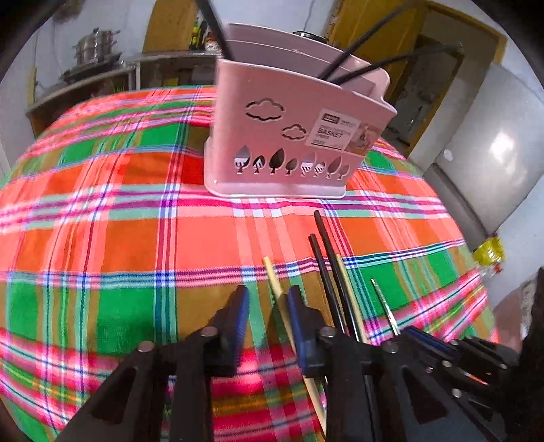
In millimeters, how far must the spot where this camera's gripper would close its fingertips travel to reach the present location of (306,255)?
43

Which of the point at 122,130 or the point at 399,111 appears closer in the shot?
the point at 122,130

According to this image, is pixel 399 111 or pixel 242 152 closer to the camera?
pixel 242 152

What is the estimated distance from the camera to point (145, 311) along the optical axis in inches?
4.08

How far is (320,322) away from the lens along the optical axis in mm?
88

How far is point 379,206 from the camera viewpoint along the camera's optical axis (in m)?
0.216

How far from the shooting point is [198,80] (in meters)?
1.053

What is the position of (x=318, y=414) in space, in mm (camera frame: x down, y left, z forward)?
(107, -30, 90)

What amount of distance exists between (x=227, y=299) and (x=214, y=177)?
100 millimetres

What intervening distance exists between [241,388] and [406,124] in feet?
13.875

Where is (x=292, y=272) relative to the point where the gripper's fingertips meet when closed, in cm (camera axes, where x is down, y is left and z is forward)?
(-1.0, -1.6, 1.4)

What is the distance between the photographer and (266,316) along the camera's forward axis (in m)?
0.123

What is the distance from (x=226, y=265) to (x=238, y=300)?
38 mm

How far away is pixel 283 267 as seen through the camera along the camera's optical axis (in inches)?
5.71

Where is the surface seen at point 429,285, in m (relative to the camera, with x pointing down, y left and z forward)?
(0.050, -0.167, 0.167)

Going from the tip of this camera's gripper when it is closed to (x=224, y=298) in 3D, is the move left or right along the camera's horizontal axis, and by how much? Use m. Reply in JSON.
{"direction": "left", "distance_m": 0.028}

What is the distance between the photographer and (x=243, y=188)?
17.3 centimetres

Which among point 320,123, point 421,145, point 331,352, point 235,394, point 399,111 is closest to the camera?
point 331,352

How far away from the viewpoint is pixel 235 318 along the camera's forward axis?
0.288 ft

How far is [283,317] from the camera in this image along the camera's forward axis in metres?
0.121

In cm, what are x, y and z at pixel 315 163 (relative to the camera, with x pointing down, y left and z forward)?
(-6.4, -4.0, 16.9)

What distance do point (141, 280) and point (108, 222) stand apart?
0.059 meters

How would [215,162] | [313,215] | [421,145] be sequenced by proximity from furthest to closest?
[421,145] > [313,215] > [215,162]

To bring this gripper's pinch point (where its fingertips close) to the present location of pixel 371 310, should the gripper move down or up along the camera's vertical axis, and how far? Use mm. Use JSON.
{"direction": "down", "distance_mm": 21}

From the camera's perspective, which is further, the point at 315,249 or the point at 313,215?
the point at 313,215

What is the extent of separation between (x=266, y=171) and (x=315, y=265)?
8.5 cm
